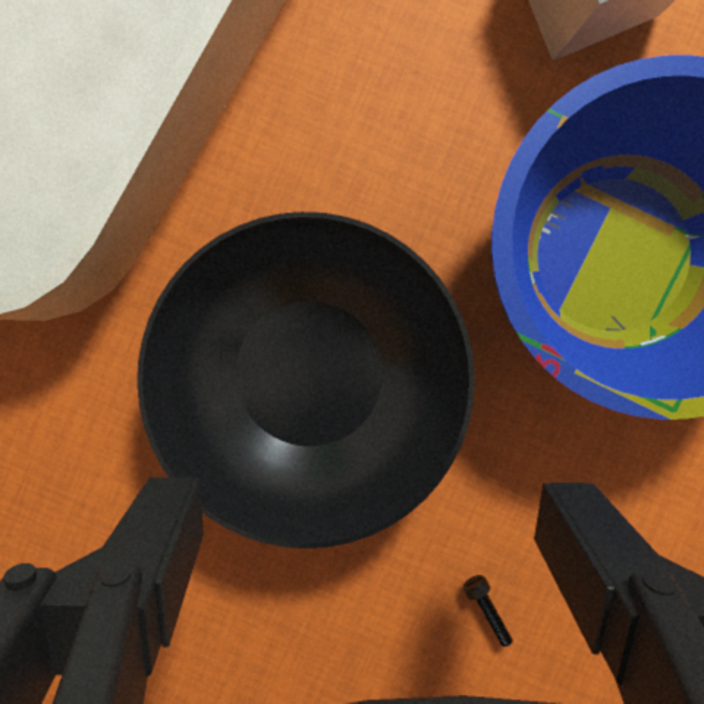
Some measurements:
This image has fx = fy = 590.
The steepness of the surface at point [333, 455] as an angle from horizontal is 33 deg.
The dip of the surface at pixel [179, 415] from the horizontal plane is 55 deg.
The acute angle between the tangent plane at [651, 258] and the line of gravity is 90 deg.
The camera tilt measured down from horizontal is 87 deg.
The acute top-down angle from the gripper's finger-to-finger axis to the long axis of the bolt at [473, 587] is 60 deg.
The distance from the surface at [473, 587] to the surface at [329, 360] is 8 centimetres.
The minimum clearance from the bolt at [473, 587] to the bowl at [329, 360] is 4 centimetres.
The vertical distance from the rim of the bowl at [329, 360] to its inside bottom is 3 centimetres.
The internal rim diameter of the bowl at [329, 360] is 8 centimetres.
